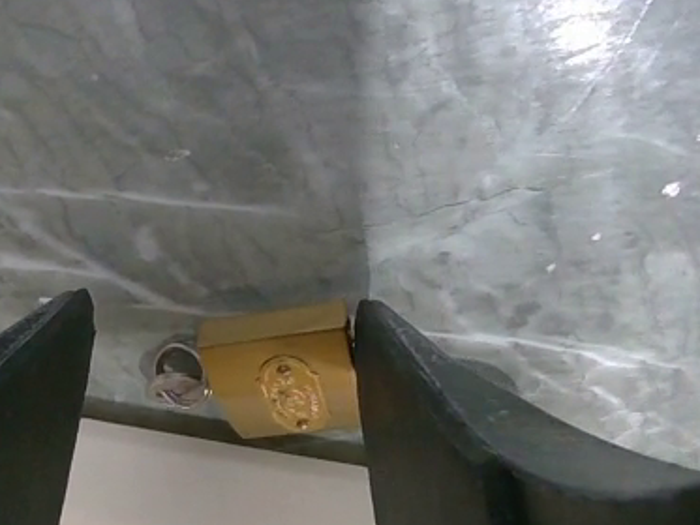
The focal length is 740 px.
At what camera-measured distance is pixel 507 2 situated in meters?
0.114

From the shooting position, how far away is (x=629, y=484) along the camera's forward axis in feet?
0.221

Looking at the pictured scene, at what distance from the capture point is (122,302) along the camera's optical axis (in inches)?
6.06

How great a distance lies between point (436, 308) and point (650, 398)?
0.060 m

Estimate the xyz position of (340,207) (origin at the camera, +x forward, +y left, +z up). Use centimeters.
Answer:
(13.9, 0.2, 1.0)

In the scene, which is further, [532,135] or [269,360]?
[269,360]

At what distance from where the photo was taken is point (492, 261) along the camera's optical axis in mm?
149

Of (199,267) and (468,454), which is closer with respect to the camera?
(468,454)

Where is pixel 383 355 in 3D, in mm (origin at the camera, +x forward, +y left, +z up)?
(125, -5, -15)

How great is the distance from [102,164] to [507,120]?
7.2 cm

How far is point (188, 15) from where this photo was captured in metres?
0.112

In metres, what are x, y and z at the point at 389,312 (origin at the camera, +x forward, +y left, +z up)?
(0.137, -0.007, -0.009)

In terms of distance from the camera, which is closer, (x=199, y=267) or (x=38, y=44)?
(x=38, y=44)

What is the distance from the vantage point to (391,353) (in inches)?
4.73

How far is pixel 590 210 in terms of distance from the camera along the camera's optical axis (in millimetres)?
142

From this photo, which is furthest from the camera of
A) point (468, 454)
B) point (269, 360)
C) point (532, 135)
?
point (269, 360)

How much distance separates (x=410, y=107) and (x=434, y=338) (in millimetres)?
58

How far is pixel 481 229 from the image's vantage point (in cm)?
14.4

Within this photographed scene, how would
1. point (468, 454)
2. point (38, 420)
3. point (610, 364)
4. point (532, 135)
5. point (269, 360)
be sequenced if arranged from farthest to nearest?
1. point (610, 364)
2. point (269, 360)
3. point (532, 135)
4. point (38, 420)
5. point (468, 454)

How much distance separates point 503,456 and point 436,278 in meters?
0.076

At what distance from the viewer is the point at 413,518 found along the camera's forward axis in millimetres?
103

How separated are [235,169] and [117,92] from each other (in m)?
0.025

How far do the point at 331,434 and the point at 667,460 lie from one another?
85 mm
